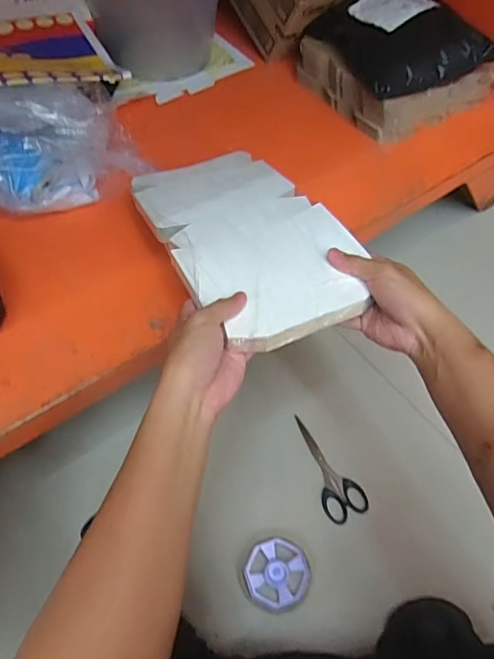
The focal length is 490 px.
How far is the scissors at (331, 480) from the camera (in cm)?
66.2
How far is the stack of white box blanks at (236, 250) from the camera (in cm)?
55.0
